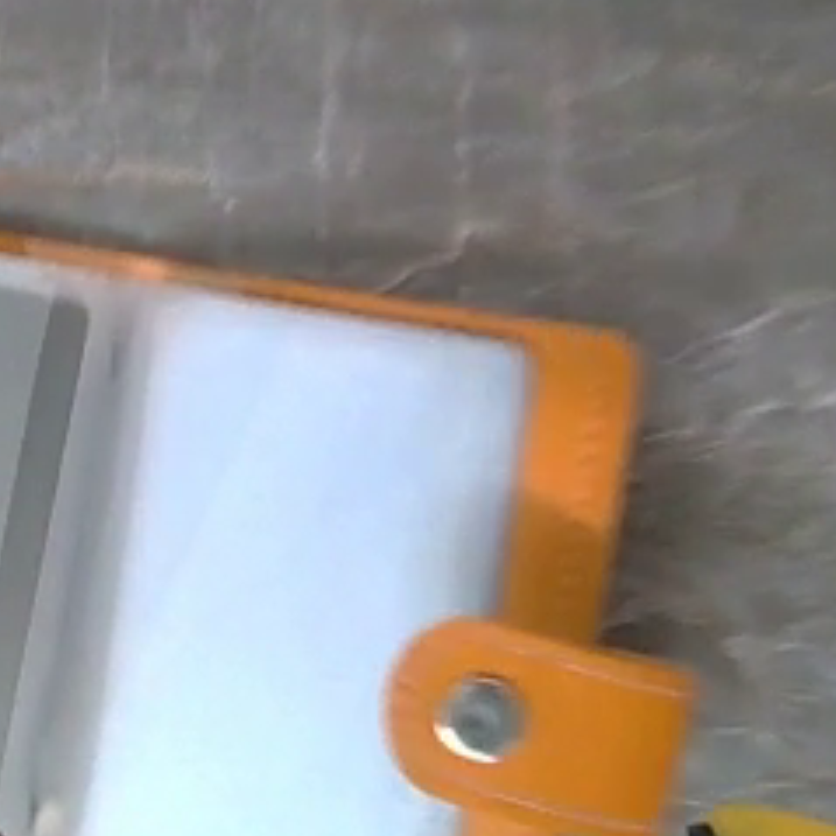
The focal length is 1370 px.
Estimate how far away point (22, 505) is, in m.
0.21
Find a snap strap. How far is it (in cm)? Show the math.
Position in the image: (540, 725)
Opposite edges: (387, 696), (675, 766)
Size in pixels = sqrt((675 - 387)^2 + (766 - 696)^2) = 296 px
True size ≈ 3.5 cm
Depth = focal length * true size / size in pixels = 1370 * 3.5 / 296 = 16.2 cm
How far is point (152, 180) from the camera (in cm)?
21.6
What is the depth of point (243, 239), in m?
0.21
